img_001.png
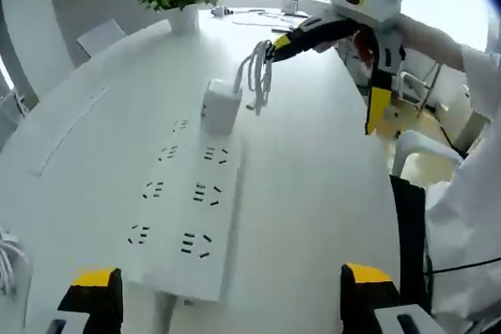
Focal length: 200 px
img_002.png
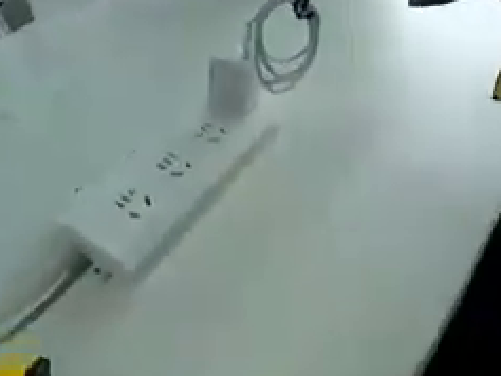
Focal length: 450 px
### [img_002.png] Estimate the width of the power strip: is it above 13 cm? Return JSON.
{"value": false}

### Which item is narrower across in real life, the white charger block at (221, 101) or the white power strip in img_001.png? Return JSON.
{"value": "white charger block"}

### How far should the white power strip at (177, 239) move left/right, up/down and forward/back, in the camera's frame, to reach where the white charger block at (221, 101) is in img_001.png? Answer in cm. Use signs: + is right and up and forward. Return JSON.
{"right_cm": 3.3, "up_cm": 11.6, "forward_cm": 3.1}

